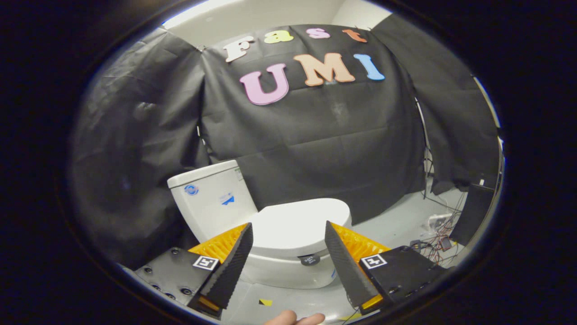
more remote of the black cloth wall at pixel 316,135 and the white rectangular cistern at pixel 208,196: The black cloth wall
the pale grey floor at pixel 392,225–the white rectangular cistern at pixel 208,196 distance: 36.3 inches
distant one of the surface at 217,231, the pale grey floor at pixel 392,225: The pale grey floor at pixel 392,225
Euclidean distance the surface at 365,78 to the black cloth wall at pixel 316,135: 22.2 inches
viewer distance to the surface at 378,211: 32.7 inches
